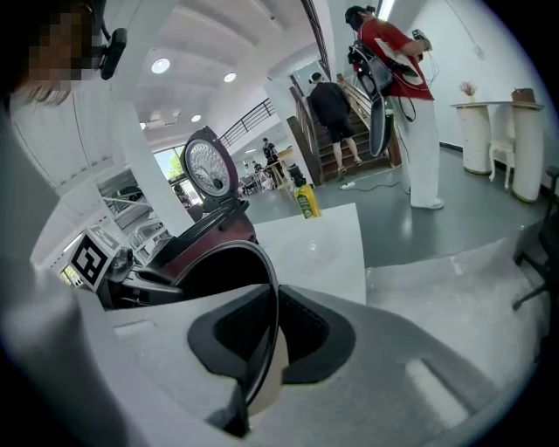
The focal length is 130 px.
Tell me the distance from the viewpoint to the surface at (230, 188). Report lengths in meters. Leave out the unit.
0.46

Say the depth of the surface at (172, 218). Report lengths in meters. Leave out the unit.
1.16

Let me know the depth of the surface at (355, 156). Report lengths in meters. Leave out the unit.
2.02

How far away does the surface at (184, 115) sit from the point where this was shot? Report lengths in meters. Leave out the unit.
4.11

So how far away from us is the surface at (281, 198) in this picture? Report lengths in meters. Leave out the unit.
2.78

Which is at a greater distance from the camera, the surface at (368, 157) or the surface at (188, 125)?
surface at (188, 125)

